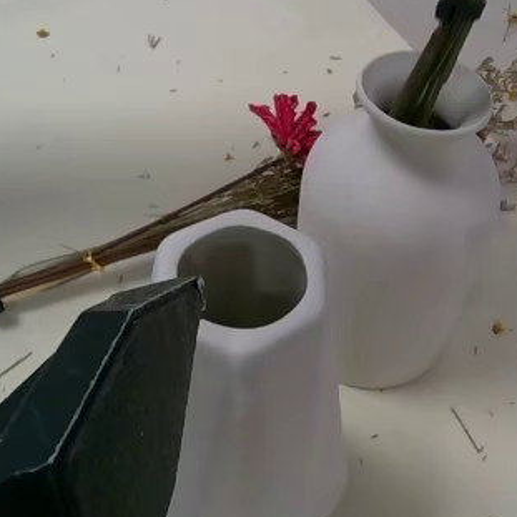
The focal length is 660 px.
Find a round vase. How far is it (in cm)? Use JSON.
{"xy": [398, 236], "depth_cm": 22.5}
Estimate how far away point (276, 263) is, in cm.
16.6
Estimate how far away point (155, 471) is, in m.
0.080
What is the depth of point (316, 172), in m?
0.241
